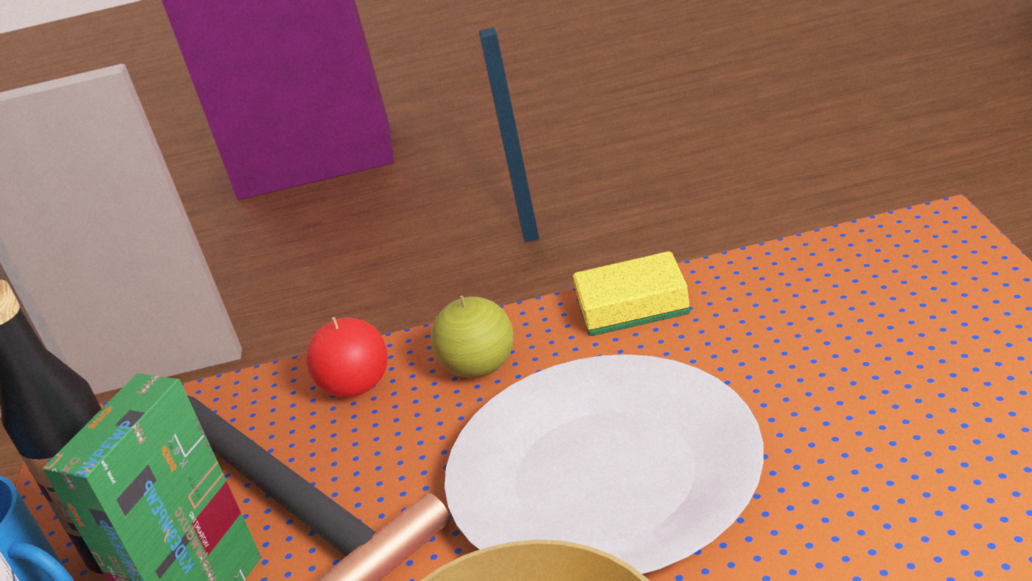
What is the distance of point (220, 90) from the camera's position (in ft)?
9.880

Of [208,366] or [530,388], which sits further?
[208,366]

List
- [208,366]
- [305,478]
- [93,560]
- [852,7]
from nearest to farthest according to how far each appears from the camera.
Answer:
[93,560] < [305,478] < [208,366] < [852,7]

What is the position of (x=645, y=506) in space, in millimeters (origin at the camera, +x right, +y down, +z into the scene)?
(88, 147, 760)

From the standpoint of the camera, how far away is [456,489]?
0.786 metres

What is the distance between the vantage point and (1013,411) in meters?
0.774

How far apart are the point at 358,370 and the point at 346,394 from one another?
0.026m

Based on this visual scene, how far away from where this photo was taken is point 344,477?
2.779 ft

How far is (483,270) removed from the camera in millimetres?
2652

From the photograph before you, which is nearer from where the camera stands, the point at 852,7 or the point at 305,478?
the point at 305,478

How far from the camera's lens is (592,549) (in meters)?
0.617

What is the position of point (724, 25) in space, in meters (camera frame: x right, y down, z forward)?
(0.670, -0.850, 3.571)

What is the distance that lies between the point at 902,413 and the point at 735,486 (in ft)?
0.474

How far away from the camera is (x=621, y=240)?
2.647m

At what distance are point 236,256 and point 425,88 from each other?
0.986 metres

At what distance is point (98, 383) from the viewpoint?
2512 mm

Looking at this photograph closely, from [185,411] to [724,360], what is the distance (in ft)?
1.348

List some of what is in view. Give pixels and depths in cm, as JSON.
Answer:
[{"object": "plate", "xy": [607, 460], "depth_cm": 80.3}, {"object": "box", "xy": [152, 490], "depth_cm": 68.7}]
